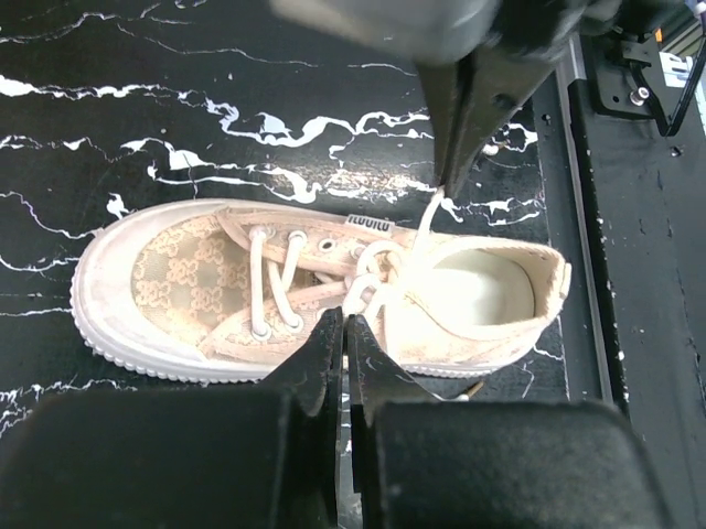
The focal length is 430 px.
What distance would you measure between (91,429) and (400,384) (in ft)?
0.21

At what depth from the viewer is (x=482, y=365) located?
22.1cm

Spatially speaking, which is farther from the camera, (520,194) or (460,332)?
(520,194)

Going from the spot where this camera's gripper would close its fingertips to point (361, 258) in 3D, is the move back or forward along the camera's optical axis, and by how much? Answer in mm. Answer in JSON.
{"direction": "forward", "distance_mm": 51}

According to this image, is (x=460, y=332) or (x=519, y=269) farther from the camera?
(x=519, y=269)

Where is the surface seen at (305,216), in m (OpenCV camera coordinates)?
(-0.026, -0.027, 0.222)

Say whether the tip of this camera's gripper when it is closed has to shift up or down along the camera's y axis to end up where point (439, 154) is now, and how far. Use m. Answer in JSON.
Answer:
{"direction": "up", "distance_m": 0.069}

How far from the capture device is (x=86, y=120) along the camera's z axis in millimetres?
259

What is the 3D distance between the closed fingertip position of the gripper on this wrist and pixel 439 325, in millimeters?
61

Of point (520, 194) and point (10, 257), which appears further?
point (520, 194)

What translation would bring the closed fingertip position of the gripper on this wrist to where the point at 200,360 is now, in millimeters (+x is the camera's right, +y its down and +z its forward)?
(-70, 24, 49)

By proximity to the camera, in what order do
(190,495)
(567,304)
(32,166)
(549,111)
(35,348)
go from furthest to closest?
(549,111), (567,304), (32,166), (35,348), (190,495)

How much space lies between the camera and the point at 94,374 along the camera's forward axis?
22.7 cm

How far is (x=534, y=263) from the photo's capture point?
0.745 feet

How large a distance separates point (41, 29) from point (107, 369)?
217 millimetres

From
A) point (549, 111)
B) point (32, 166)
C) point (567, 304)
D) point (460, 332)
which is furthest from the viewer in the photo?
point (549, 111)

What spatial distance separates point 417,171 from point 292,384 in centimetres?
24.0

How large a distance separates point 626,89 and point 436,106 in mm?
281

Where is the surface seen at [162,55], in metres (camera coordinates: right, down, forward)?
(-0.126, -0.140, 0.280)

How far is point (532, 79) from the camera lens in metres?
0.12

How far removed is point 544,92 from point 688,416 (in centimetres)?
26.5

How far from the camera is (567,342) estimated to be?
11.64 inches

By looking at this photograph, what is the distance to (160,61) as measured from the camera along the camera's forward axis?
278 millimetres

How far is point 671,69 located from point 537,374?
0.30 m

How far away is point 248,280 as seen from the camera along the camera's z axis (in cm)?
22.3

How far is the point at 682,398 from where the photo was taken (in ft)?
0.98

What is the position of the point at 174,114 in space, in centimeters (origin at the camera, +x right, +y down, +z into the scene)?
(-11.4, -9.8, 27.2)
